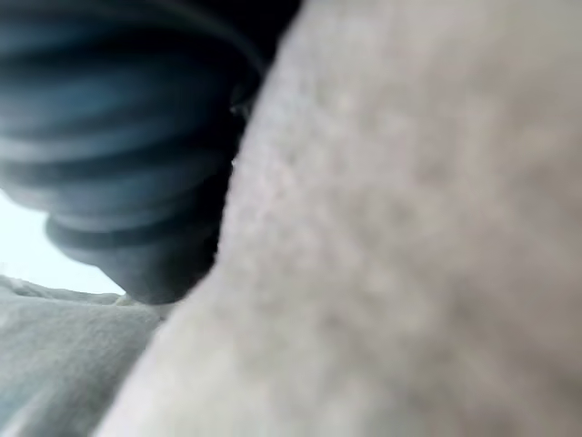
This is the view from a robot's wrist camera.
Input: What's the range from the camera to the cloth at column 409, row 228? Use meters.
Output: 0.051 m
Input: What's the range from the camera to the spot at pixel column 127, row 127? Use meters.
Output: 0.047 m
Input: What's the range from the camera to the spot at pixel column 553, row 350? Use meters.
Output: 0.037 m
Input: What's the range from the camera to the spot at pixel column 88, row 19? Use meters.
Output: 0.038 m
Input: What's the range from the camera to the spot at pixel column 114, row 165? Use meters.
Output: 0.051 m
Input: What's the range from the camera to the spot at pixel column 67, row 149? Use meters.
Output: 0.049 m
